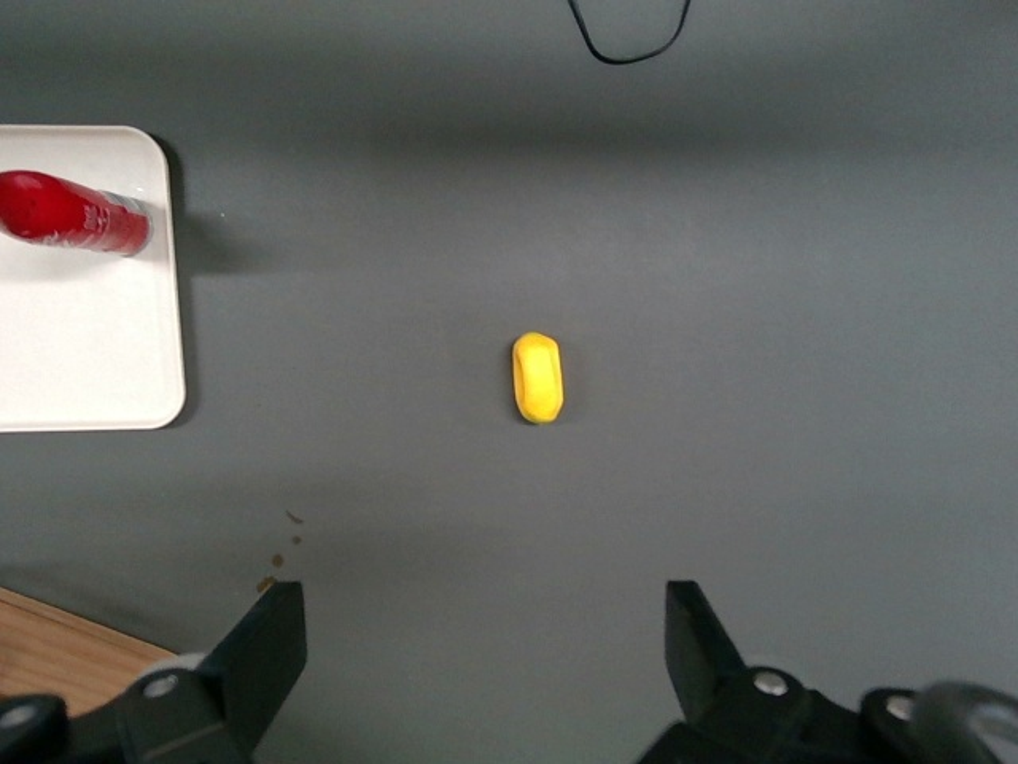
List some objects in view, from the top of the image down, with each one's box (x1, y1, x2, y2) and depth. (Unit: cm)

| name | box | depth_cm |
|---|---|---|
| white tray | [0, 126, 185, 431] | 55.4 |
| red bottle | [0, 170, 151, 255] | 41.3 |
| yellow oblong object | [512, 333, 565, 423] | 54.0 |
| brown wooden board | [0, 589, 172, 716] | 53.1 |

